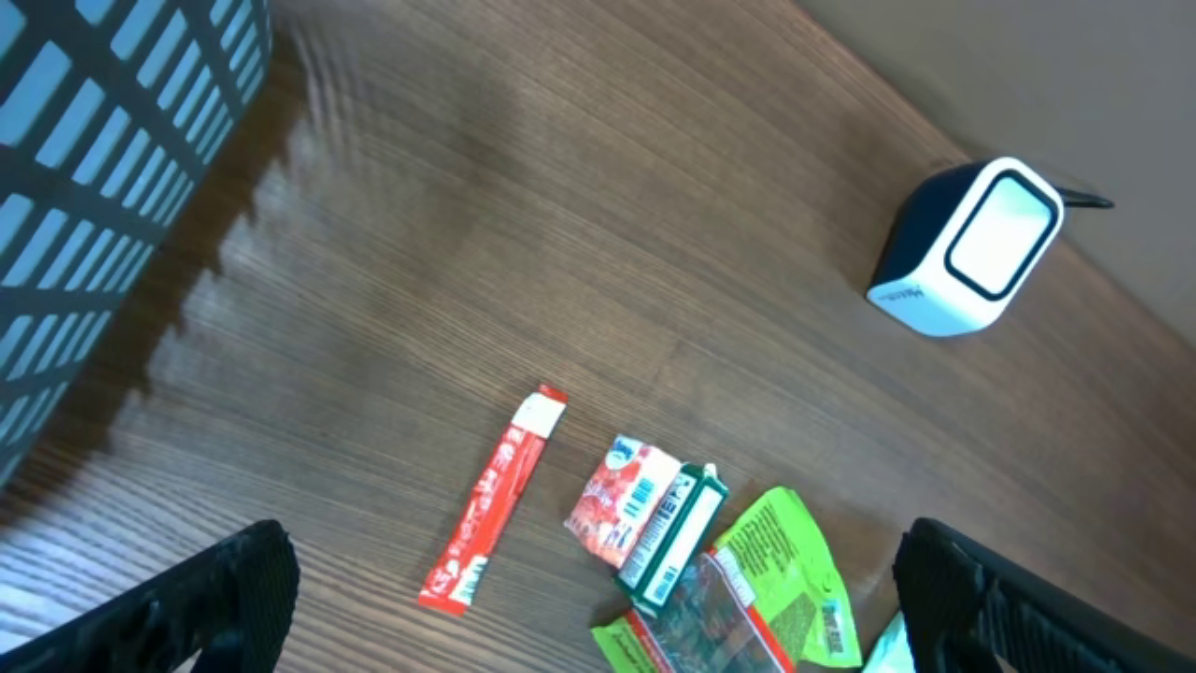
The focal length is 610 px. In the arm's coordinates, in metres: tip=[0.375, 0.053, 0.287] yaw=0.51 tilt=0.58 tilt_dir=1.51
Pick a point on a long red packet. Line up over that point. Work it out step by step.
Long red packet: pixel (451, 586)
Going straight down, the gripper lands at: (435, 402)
Gap right in the picture ≈ 0.010 m
Gap up in the picture ≈ -0.113 m
Picture right, in the arm's axes = (cos(yaw), sin(yaw)) = (cos(0.51), sin(0.51)) = (0.873, 0.488)
Picture up, in the arm's axes = (-sin(yaw), cos(yaw)) = (-0.488, 0.873)
Move = gap right * picture right + gap up * picture up = 0.010 * (0.873, 0.488) + (-0.113) * (-0.488, 0.873) = (0.064, -0.094) m
Goal = tip + move = (0.375, 0.053) + (0.064, -0.094) = (0.439, -0.041) m
Length of the move = sqrt(0.064^2 + (-0.094)^2) = 0.114 m
Already lined up (within 0.02 m)? 0.114 >= 0.02, so no
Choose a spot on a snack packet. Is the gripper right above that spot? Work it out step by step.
Snack packet: pixel (757, 608)
Going straight down, the gripper lands at: (435, 402)
Gap right in the picture ≈ 0.224 m
Gap up in the picture ≈ -0.151 m
Picture right, in the arm's axes = (cos(yaw), sin(yaw)) = (cos(0.51), sin(0.51)) = (0.873, 0.488)
Picture up, in the arm's axes = (-sin(yaw), cos(yaw)) = (-0.488, 0.873)
Move = gap right * picture right + gap up * picture up = 0.224 * (0.873, 0.488) + (-0.151) * (-0.488, 0.873) = (0.269, -0.023) m
Goal = tip + move = (0.375, 0.053) + (0.269, -0.023) = (0.644, 0.030) m
Length of the move = sqrt(0.269^2 + (-0.023)^2) = 0.270 m
Lined up (within 0.02 m)? 0.270 >= 0.02, so no
